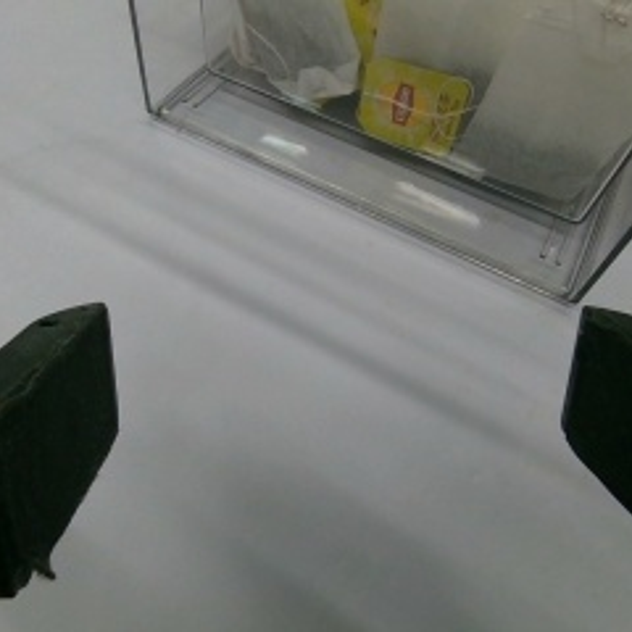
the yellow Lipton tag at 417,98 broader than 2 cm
yes
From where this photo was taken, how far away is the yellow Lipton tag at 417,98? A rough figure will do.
roughly 17 cm
